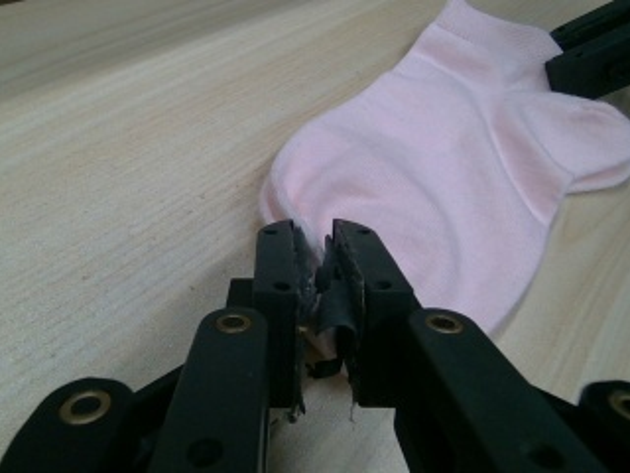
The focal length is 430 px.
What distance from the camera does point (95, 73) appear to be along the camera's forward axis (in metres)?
0.132

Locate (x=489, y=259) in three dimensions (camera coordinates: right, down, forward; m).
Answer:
(0.046, 0.006, 0.118)

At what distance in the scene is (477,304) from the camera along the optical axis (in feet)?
0.357

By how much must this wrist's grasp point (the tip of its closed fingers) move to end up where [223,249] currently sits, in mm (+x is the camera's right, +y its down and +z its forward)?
(-24, -3, 0)

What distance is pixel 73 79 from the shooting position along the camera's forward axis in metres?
0.128

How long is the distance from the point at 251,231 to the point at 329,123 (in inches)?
1.62

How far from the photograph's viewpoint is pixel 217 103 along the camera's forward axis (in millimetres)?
141

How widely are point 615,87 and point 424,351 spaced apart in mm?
181

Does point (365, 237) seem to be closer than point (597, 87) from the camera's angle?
Yes

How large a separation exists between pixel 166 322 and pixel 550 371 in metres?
0.102

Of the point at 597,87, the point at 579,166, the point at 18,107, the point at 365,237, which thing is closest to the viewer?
the point at 365,237

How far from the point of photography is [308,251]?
94mm

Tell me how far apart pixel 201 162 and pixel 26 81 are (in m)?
0.060

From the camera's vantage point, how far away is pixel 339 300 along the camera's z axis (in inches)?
3.15

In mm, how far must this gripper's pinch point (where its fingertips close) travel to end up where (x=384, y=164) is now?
33

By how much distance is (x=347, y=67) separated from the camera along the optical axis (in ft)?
0.567

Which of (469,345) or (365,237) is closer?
(469,345)

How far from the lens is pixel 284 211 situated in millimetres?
101

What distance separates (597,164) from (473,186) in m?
0.068

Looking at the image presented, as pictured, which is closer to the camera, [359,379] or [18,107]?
[359,379]

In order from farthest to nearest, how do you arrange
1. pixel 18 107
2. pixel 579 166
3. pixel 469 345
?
pixel 579 166
pixel 18 107
pixel 469 345

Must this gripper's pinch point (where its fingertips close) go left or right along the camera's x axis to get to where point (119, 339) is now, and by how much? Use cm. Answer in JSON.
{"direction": "left", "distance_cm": 4.4}

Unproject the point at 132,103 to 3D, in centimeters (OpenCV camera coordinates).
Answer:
(-5.8, -4.2, 13.0)

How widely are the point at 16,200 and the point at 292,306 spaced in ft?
0.266

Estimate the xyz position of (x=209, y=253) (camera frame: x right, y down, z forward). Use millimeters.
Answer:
(-28, 4, 111)

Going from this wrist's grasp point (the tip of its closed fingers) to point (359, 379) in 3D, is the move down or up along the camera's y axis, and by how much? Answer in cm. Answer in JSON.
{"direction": "down", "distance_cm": 1.8}

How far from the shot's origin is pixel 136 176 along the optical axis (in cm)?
11.7
